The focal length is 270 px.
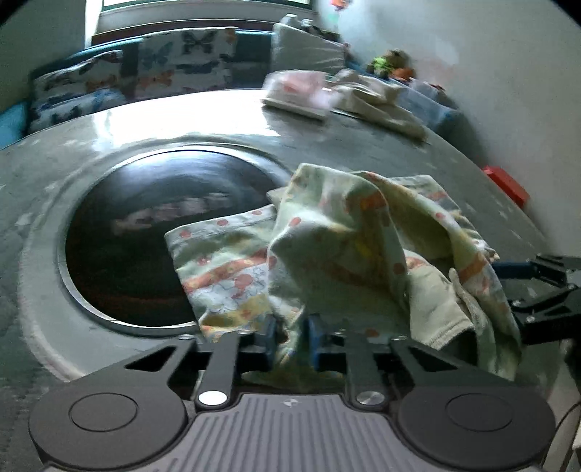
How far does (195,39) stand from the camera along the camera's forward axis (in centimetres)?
115.5

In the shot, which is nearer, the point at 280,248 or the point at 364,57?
the point at 280,248

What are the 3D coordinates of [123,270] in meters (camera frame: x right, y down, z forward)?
(-0.129, 0.012, 0.176)

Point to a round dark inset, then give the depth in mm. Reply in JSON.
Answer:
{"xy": [159, 232], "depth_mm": 204}

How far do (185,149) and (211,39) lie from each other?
5.075ft

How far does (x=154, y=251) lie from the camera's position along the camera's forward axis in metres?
0.19

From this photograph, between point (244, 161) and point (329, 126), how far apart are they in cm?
18.8

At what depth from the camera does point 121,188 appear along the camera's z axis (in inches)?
9.03

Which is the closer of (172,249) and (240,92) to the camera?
(172,249)

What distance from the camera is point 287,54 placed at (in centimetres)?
146.7

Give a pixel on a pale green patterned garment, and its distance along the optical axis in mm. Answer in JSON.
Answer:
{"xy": [326, 246], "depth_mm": 169}

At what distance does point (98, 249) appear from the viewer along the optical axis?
182 mm

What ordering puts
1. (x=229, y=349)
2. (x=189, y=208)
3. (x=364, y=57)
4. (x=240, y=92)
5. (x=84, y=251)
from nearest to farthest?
1. (x=229, y=349)
2. (x=84, y=251)
3. (x=189, y=208)
4. (x=240, y=92)
5. (x=364, y=57)

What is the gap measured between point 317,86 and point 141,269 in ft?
1.27

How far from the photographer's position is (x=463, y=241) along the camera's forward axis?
188 mm

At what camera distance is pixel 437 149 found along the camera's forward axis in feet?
1.48

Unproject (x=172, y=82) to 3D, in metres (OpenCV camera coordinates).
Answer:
(-0.706, -1.012, 1.226)

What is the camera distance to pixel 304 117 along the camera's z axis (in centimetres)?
40.6

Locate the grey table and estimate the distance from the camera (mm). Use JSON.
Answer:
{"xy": [181, 120], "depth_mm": 340}

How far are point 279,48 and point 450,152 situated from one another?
1.58 m
